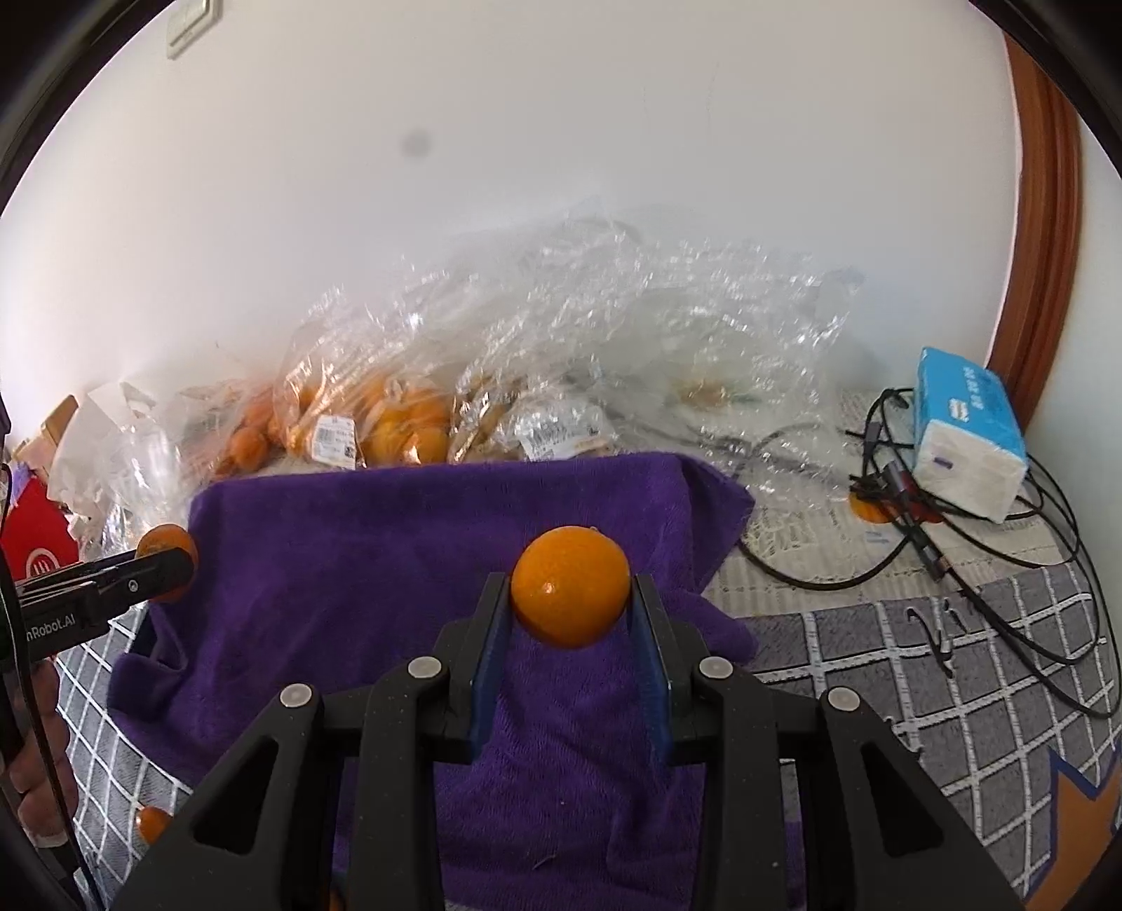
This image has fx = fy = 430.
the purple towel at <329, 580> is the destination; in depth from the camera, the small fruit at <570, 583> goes farther
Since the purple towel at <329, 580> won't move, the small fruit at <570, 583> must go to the left in the image to meet it.
